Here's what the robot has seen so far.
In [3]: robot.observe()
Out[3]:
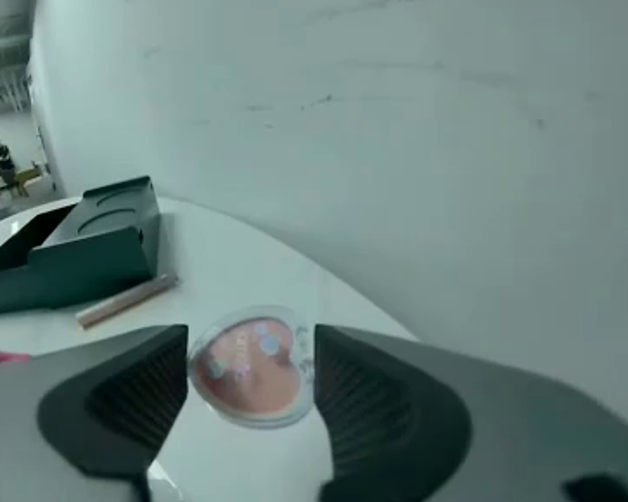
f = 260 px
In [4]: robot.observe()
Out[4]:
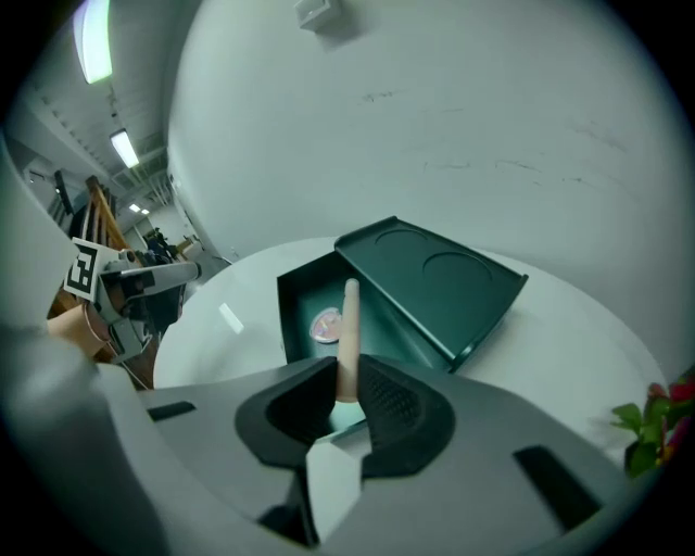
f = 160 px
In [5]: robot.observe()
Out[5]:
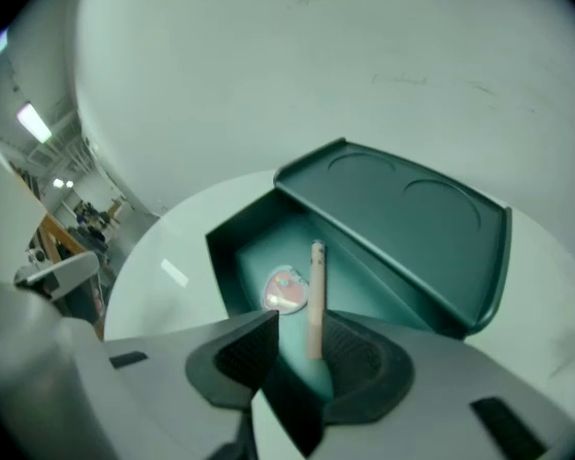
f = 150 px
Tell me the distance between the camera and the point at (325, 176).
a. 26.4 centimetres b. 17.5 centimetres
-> b
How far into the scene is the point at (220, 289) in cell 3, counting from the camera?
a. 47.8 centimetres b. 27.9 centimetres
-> b
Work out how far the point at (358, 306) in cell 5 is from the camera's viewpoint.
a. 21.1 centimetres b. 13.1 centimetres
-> b
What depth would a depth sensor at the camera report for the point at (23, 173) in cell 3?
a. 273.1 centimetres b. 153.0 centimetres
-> a
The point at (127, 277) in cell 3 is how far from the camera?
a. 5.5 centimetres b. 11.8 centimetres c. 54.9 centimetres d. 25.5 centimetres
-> d
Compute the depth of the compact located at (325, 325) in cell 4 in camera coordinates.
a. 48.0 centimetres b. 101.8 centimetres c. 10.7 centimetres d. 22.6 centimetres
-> d
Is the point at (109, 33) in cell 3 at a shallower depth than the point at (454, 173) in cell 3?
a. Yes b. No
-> b
